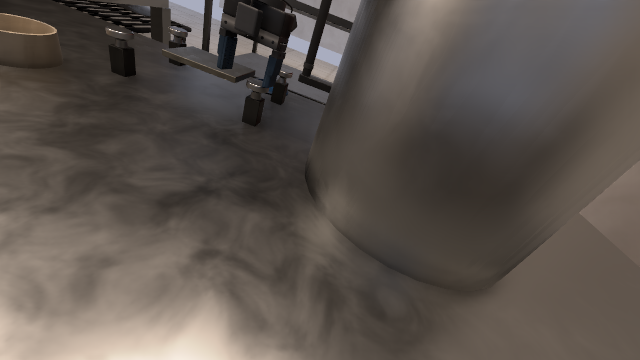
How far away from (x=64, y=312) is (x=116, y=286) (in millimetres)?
30

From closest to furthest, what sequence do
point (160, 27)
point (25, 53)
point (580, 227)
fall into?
point (25, 53) → point (580, 227) → point (160, 27)

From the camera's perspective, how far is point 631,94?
17.9 cm

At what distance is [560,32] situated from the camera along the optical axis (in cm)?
17.0

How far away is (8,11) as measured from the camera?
563 millimetres

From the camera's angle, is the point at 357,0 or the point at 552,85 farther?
the point at 357,0

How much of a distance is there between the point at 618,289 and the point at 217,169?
671 mm

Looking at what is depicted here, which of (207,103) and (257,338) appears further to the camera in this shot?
(207,103)

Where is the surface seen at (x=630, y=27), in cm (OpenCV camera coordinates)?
(19.3, -9.5, 16.0)

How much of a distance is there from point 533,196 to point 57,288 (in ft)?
1.26

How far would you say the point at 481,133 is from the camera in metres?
0.21

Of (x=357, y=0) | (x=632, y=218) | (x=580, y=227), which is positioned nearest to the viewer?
(x=580, y=227)

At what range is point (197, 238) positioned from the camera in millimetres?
255

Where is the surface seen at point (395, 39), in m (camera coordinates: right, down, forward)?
(0.068, -0.127, 0.234)

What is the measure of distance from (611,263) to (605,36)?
56.7 centimetres

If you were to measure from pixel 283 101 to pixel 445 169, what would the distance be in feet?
1.59

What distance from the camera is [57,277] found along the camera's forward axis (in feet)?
0.62

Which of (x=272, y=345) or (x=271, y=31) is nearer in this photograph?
(x=272, y=345)

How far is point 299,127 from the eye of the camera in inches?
21.80

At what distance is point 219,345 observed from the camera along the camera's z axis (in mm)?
188

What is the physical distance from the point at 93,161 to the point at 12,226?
10.2 cm

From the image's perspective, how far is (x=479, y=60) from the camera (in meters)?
0.20

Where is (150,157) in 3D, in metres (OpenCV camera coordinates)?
(-0.216, -0.029, 0.328)
